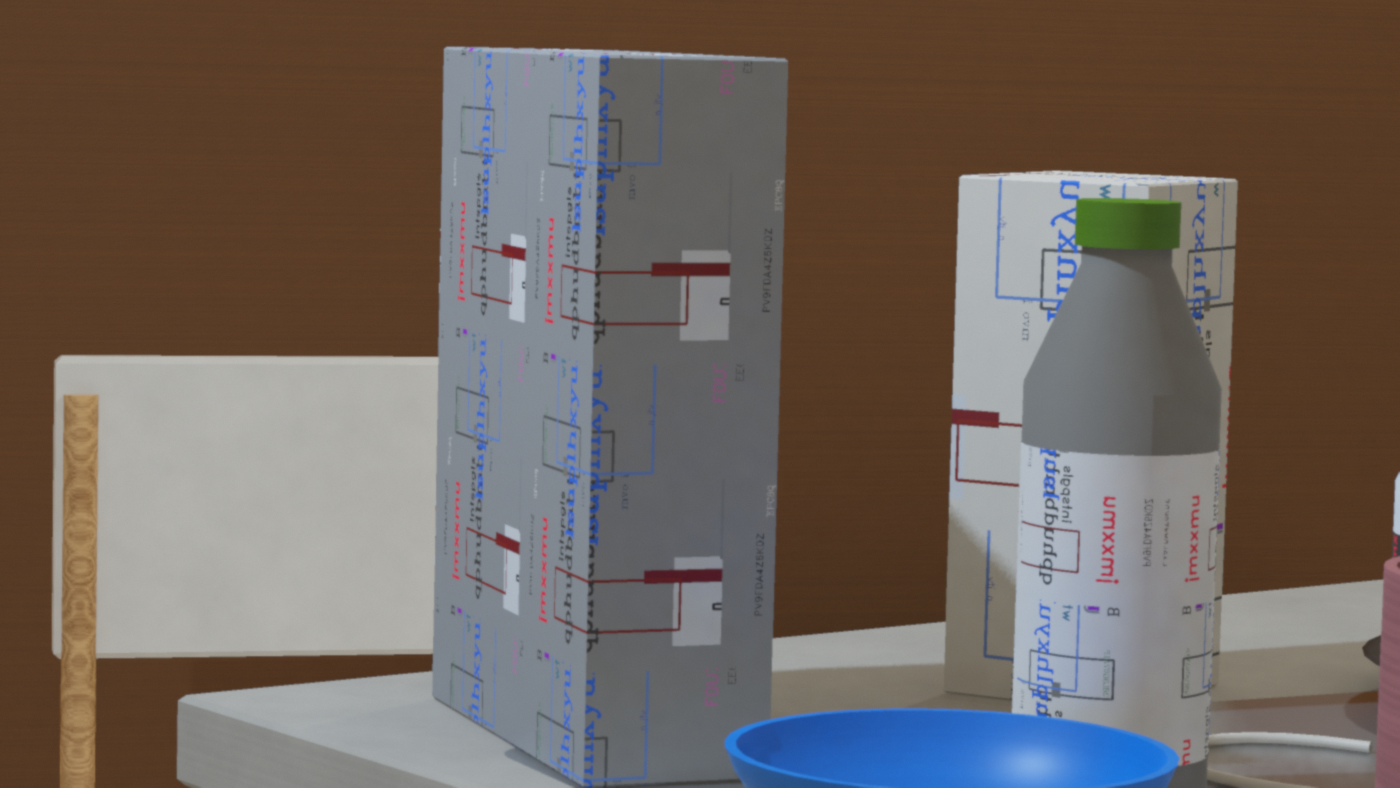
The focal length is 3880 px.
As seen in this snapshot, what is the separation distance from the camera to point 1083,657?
1.10m

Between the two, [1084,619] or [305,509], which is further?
[305,509]

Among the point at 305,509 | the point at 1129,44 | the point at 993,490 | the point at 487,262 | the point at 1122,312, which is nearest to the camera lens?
the point at 1122,312

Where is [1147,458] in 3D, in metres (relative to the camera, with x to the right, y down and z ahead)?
(0.126, 0.018, 1.089)

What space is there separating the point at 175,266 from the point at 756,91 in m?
2.75

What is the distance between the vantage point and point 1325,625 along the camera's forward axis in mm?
1474

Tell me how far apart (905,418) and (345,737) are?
2.83 metres

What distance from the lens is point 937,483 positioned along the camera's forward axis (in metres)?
4.03

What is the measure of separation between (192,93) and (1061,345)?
9.147 feet

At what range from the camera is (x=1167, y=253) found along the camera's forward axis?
1.10 meters

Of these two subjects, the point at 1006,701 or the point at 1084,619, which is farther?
the point at 1006,701

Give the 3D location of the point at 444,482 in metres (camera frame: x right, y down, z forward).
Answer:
(-0.082, 0.029, 1.252)

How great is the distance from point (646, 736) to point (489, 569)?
103 mm

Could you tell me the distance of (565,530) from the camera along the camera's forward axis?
3.731 feet

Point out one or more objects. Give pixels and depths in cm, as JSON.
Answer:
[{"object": "box", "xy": [609, 404], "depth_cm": 111.6}]

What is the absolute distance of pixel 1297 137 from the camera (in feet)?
13.38

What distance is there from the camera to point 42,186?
378.5 cm

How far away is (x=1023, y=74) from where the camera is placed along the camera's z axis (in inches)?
157.58
